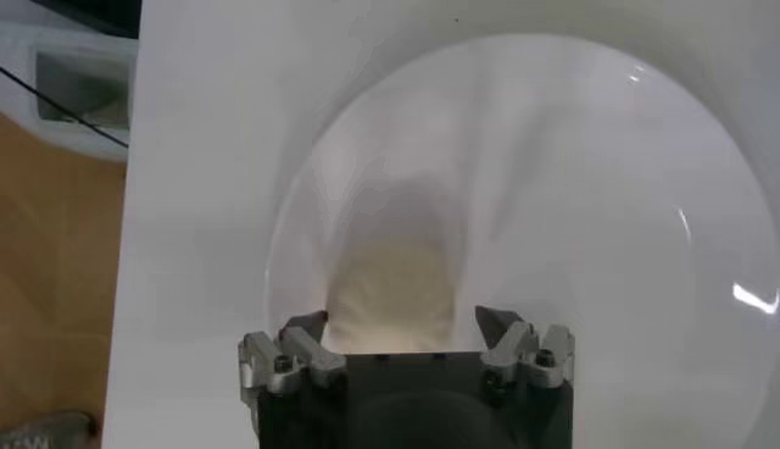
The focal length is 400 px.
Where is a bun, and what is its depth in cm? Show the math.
Pixel: (393, 293)
Edge pixels: (329, 297), (455, 297)
Apparent span = 455 - 329 = 126 px
Physical span ≈ 8.2 cm
Distance = focal length * physical span / apparent span = 400 * 8.2 / 126 = 26.0 cm
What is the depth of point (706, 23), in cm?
27.2
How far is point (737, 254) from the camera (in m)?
0.256
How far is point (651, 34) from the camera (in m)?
0.271
